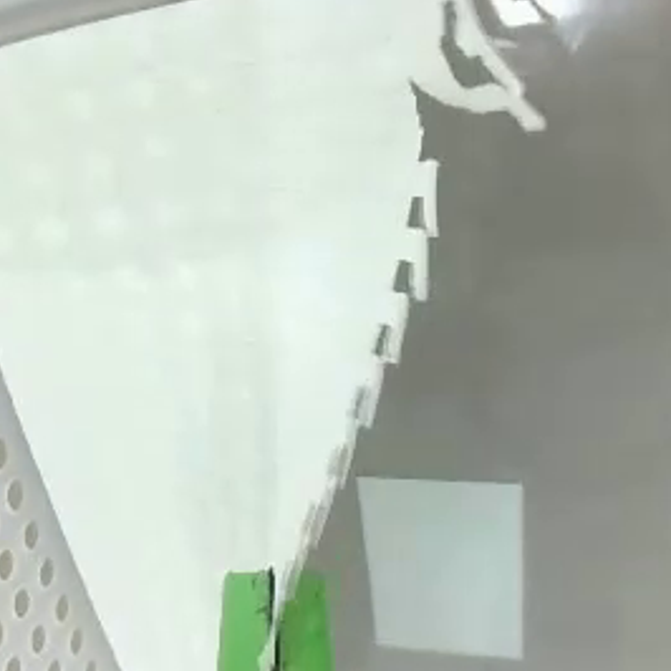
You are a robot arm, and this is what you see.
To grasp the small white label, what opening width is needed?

36 mm

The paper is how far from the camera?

190 mm

